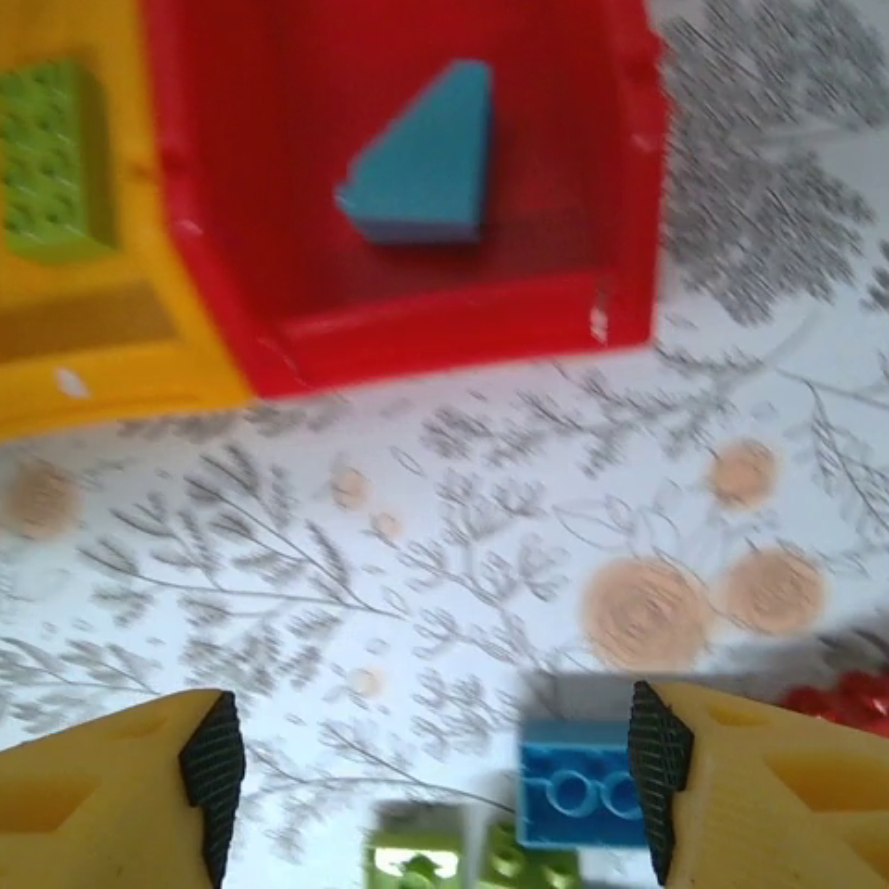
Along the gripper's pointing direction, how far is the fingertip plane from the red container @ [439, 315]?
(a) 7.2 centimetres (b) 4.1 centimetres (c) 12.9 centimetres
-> c
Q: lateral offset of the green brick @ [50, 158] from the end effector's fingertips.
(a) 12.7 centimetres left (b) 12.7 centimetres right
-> a
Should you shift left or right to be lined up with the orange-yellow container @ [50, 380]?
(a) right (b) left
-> b
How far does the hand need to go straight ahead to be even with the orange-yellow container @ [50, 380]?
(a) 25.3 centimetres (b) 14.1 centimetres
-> b
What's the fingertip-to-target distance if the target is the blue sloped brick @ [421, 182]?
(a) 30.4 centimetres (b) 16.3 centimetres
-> b
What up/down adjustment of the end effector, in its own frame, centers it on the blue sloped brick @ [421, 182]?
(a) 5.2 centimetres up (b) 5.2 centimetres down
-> a
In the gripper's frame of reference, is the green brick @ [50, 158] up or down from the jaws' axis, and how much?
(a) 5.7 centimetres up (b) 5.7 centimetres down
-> a
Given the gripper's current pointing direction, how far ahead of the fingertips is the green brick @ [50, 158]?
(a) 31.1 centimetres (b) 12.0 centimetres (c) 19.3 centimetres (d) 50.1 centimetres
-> c
